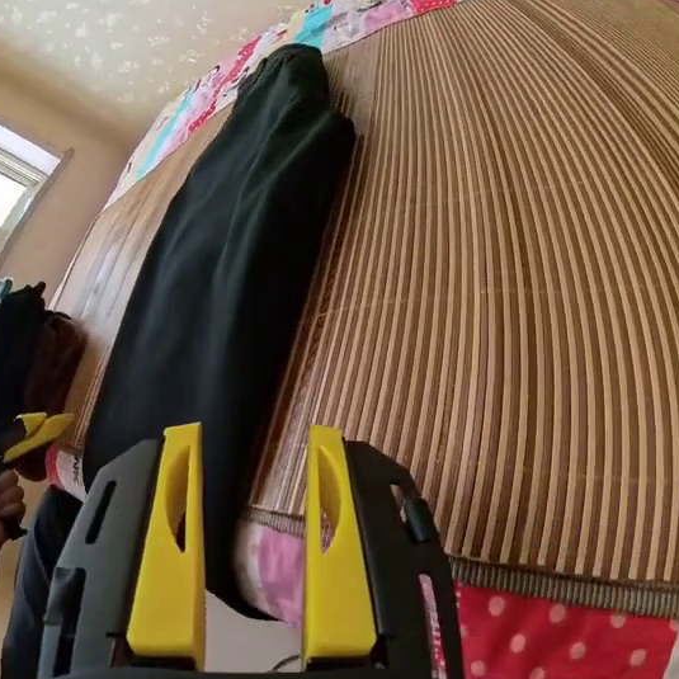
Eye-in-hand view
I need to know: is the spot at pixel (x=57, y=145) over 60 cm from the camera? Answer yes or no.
yes
